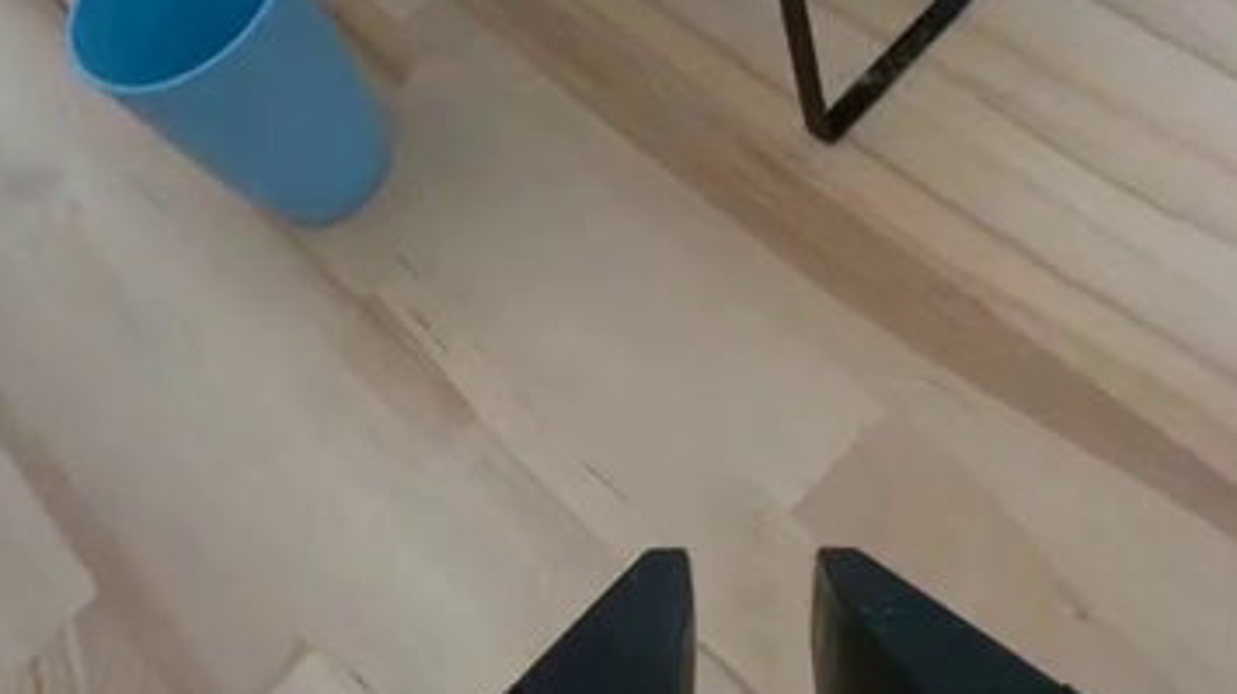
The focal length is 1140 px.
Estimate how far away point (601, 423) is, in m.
0.385
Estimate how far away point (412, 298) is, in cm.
42.3
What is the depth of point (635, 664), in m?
0.080
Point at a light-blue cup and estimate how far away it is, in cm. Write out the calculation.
Position in the image: (301, 141)
Opposite edges: (150, 123), (328, 20)
Size in the image = sqrt((328 - 150)^2 + (123 - 20)^2) = 206 px
Physical size: about 6.8 cm
Distance from the camera = focal length * physical size / size in the image = 1140 * 6.8 / 206 = 37.6 cm
